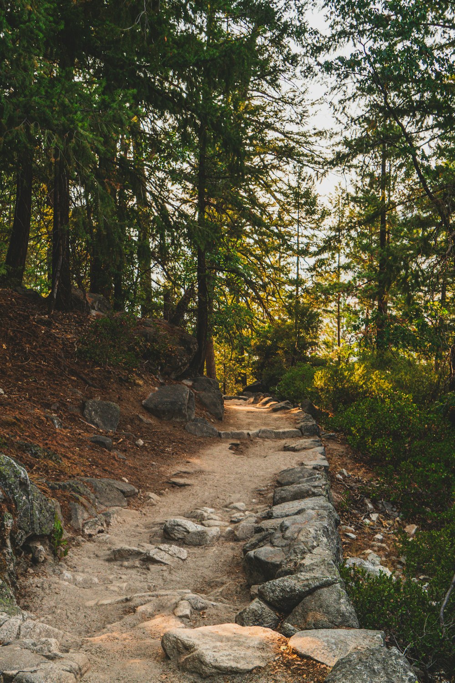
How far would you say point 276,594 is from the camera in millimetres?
2809

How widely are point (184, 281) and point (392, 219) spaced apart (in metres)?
5.74

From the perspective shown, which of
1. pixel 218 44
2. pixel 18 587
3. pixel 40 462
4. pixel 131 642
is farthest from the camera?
pixel 218 44

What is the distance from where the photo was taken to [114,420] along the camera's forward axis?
741 cm

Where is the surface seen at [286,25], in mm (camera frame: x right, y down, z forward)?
(1105, -5882, 8391)

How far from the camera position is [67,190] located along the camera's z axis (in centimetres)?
852

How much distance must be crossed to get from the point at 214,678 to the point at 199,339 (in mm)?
10507

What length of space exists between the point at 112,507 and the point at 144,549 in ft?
3.51

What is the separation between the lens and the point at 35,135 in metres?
5.23

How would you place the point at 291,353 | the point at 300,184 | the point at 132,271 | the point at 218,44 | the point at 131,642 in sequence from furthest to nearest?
the point at 291,353, the point at 300,184, the point at 132,271, the point at 218,44, the point at 131,642

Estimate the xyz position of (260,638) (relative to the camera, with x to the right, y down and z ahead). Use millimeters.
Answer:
(168, 1532, 2326)

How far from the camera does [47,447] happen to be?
5.34 meters

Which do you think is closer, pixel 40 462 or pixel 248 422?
pixel 40 462

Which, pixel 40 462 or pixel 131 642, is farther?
pixel 40 462

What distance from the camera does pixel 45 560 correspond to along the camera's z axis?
3.43m

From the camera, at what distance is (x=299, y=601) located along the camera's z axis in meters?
2.75

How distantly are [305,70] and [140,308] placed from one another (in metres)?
6.46

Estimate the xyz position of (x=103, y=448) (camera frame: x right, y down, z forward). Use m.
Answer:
(-1.75, 1.51, 6.39)

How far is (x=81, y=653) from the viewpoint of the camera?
2.34 m

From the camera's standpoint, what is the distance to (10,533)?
3080 mm

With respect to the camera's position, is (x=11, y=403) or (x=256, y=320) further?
(x=256, y=320)

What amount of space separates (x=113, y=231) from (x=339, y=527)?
18.6 feet

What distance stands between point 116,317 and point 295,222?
6.65 meters
